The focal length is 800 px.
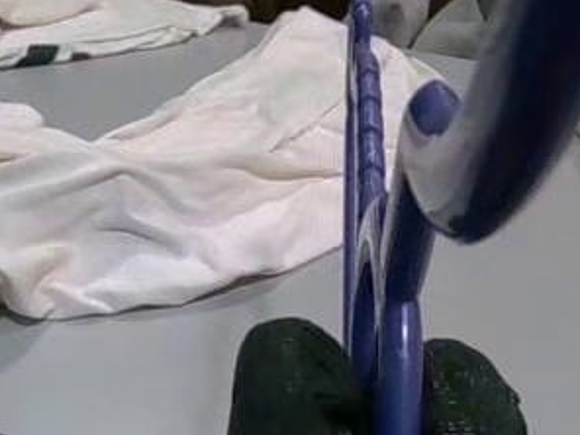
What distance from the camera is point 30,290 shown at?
1.015 ft

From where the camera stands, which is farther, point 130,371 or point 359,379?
point 130,371

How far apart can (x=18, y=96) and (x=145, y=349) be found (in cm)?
31.7

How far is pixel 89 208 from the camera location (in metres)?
0.342

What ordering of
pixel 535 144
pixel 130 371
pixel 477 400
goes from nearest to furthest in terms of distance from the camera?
pixel 535 144
pixel 477 400
pixel 130 371

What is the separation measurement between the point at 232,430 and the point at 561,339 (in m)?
0.301

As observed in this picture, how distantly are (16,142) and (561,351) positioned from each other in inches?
9.88

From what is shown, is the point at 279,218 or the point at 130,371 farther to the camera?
the point at 279,218

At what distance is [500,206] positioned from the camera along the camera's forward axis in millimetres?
58

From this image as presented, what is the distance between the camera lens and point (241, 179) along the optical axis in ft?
1.409

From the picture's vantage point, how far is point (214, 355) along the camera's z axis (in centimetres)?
30.4

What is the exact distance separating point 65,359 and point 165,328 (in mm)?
43

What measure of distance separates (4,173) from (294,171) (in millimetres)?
175

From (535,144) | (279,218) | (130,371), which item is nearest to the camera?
(535,144)

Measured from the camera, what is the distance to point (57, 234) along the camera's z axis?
33.6cm

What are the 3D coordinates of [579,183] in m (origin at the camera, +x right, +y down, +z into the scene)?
(0.194, -0.022, 0.528)

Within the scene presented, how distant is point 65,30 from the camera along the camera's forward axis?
687mm

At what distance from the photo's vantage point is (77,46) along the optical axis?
2.185 ft

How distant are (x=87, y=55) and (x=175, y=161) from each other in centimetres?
32.5

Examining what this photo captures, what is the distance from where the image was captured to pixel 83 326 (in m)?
0.311

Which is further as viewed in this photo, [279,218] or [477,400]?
[279,218]

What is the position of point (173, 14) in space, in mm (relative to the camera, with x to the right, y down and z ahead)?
(-110, -192, 784)

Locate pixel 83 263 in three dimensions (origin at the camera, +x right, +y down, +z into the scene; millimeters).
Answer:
(-86, 20, 332)
